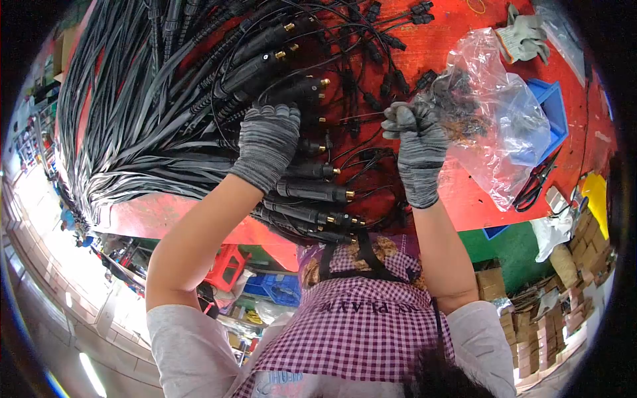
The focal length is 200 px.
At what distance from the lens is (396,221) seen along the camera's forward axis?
435 mm

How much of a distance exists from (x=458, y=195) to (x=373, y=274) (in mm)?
258

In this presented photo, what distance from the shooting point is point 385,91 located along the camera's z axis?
0.28m

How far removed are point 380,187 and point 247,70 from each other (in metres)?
0.34

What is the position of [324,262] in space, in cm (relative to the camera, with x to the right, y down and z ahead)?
(2.4, 12.5, 41.1)

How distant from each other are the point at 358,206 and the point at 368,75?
285 mm

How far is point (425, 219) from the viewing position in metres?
0.25

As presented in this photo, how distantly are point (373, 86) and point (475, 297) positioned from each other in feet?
1.25

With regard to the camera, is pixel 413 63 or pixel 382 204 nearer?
pixel 413 63

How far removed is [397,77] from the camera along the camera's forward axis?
25.5cm

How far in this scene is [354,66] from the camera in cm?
25.9

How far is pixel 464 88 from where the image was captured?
22.7cm

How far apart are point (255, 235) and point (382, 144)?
1.404 ft

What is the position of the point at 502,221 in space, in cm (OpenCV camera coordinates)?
(51.3, 5.2, 37.0)

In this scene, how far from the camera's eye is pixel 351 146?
1.133 feet

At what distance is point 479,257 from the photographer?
1.30 metres

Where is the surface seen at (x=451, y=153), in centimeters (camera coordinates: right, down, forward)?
(27.0, -9.5, 32.2)

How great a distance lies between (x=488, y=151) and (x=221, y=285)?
2.12 meters

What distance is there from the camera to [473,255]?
137.3cm
